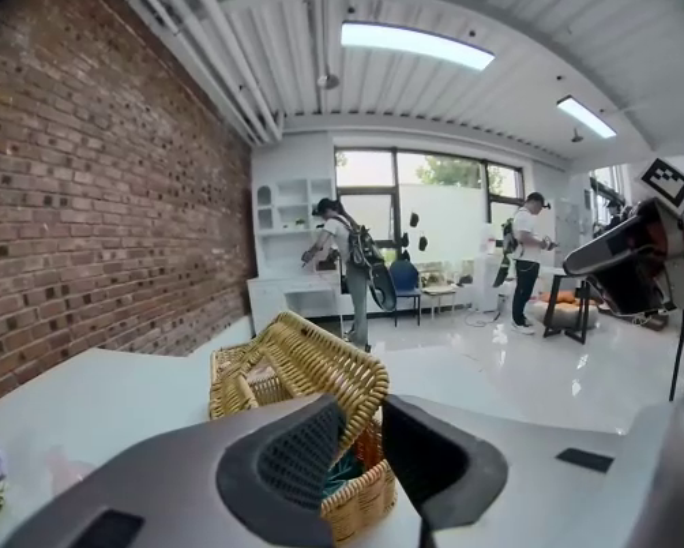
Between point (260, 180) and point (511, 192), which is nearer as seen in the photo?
point (260, 180)

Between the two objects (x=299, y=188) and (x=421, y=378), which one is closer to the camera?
(x=421, y=378)

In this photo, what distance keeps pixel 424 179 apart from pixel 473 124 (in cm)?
115.3

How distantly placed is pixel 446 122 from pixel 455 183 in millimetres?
967

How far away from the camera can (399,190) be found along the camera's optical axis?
9.709 ft

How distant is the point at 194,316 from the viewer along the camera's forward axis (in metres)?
1.34

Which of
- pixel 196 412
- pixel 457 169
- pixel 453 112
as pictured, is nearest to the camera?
pixel 196 412

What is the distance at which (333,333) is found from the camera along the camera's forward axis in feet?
7.95

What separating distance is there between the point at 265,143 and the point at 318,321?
2473 millimetres

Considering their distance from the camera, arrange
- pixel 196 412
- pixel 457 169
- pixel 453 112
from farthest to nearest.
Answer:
pixel 457 169 > pixel 453 112 > pixel 196 412

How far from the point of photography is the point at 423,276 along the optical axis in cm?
293.4

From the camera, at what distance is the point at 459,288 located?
2837mm

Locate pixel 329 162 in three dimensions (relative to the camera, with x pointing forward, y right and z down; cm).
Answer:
(258.3, -18.2, -146.5)

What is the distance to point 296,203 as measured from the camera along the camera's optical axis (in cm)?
234.5

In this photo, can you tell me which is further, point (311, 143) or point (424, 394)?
point (311, 143)

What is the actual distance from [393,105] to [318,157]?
3.874 feet

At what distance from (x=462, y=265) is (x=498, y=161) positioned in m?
2.01

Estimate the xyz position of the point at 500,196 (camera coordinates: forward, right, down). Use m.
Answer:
(2.991, 2.768, -1.433)

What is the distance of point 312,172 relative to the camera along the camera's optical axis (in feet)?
8.47

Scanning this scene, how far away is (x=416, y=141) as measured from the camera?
260.9cm

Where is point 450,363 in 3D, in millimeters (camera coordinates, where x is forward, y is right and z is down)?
(362, 220, 180)

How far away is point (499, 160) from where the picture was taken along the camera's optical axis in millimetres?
2802

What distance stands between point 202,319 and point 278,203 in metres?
1.53
